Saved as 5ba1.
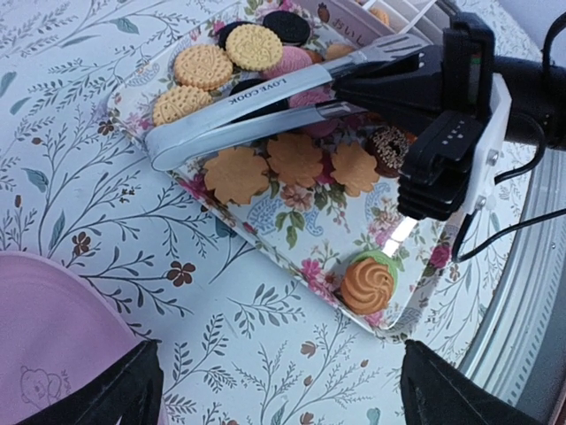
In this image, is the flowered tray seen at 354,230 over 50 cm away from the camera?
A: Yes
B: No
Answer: B
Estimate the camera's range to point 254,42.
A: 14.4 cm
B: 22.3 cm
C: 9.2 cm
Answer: B
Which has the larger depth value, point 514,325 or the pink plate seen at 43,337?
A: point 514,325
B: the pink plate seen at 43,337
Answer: A
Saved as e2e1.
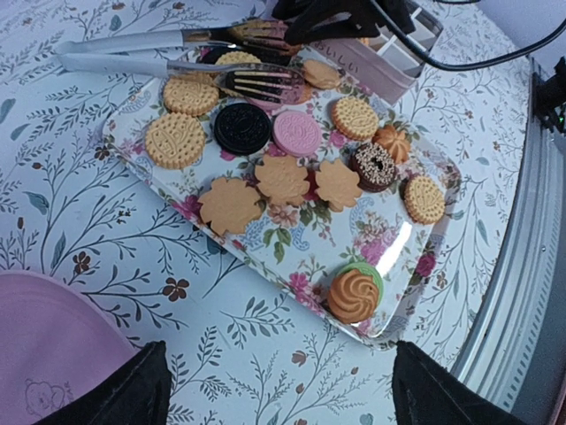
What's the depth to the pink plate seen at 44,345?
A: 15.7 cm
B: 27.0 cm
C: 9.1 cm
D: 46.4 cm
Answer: A
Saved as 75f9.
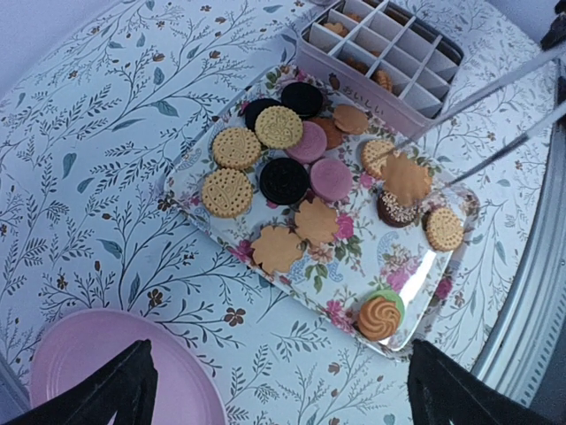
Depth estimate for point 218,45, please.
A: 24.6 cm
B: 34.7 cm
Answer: B
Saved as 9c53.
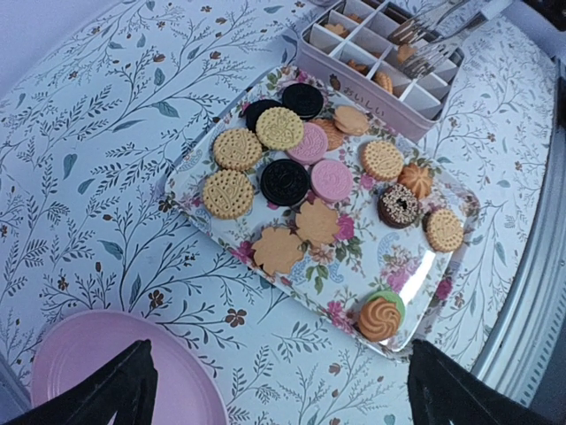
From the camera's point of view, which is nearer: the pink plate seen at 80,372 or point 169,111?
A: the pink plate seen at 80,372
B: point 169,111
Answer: A
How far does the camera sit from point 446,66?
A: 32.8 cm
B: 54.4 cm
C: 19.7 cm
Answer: A
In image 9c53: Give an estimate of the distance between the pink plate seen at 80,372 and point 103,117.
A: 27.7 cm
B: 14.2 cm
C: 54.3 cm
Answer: A
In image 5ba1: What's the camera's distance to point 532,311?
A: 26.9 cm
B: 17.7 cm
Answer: A
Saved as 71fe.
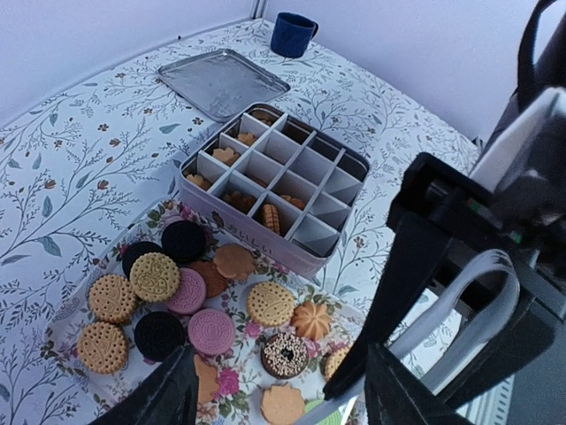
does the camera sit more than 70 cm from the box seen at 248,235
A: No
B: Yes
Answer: A
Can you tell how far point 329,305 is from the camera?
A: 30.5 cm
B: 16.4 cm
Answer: A
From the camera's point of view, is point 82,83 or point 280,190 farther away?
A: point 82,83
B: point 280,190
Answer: A
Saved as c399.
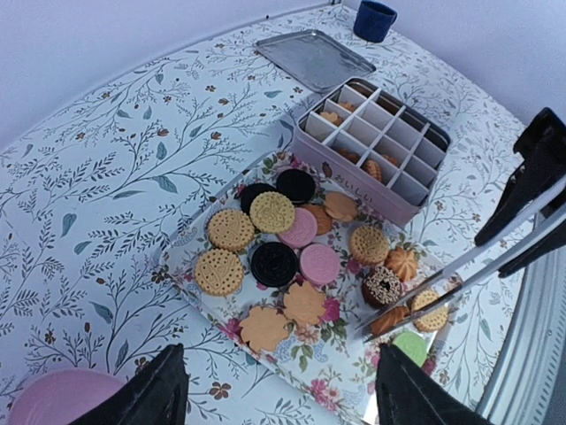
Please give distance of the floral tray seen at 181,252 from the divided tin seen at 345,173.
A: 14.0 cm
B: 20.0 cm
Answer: B
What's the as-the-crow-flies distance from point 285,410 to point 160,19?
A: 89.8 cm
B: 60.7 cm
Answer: B
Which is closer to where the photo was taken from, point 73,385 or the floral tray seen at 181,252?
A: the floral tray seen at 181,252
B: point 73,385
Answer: B
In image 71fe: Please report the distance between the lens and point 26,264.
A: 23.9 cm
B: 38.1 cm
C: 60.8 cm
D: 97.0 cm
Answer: A
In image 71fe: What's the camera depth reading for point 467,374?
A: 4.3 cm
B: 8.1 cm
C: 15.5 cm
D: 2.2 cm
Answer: B
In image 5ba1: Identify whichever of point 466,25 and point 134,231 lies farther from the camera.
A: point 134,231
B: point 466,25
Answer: A
